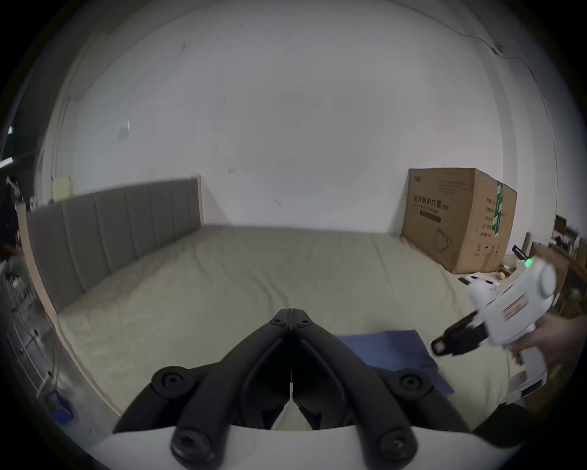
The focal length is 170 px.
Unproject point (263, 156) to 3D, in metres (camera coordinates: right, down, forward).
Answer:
(-0.204, -0.530, 1.069)

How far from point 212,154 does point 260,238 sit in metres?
0.734

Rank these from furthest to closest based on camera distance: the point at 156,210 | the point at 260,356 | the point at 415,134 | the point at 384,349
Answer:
the point at 415,134, the point at 156,210, the point at 384,349, the point at 260,356

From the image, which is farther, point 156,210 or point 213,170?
point 213,170

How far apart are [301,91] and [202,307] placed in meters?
1.307

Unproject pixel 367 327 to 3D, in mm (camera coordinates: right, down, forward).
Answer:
(174, 219, 354)

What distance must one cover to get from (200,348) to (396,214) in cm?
132.0

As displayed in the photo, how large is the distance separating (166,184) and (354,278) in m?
1.034

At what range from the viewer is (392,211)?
1.112 meters

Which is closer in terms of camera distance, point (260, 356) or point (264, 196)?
point (260, 356)

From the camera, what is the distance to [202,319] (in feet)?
1.162

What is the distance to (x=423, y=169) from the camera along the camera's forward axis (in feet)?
2.756

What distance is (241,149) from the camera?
41.81 inches

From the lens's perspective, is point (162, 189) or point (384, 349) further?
point (162, 189)

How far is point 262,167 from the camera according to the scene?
3.588ft

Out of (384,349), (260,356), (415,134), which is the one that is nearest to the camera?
(260,356)

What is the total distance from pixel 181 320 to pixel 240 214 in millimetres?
942

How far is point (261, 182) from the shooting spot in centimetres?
112.3

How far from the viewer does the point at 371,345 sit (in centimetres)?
29.6

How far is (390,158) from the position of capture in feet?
3.292

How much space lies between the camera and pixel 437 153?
0.929 meters

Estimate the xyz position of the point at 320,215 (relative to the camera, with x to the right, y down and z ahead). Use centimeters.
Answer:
(18.2, -13.9, 116.1)

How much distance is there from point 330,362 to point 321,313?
0.383 meters
